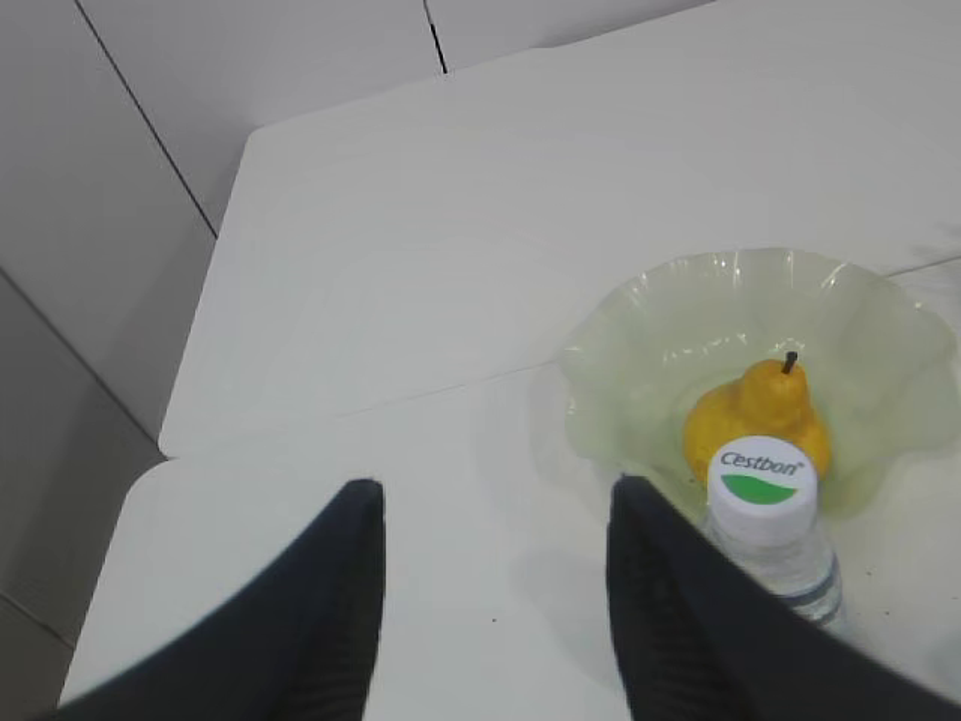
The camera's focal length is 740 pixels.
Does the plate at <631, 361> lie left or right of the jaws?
right
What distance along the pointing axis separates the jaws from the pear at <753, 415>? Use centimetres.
about 24.0 centimetres
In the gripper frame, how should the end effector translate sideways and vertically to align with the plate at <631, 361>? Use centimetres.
right: 9.5 centimetres; down: 11.8 centimetres
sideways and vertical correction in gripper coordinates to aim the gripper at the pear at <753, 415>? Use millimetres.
right: 136 millimetres; down: 101 millimetres
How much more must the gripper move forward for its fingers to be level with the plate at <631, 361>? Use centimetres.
about 35.0 centimetres
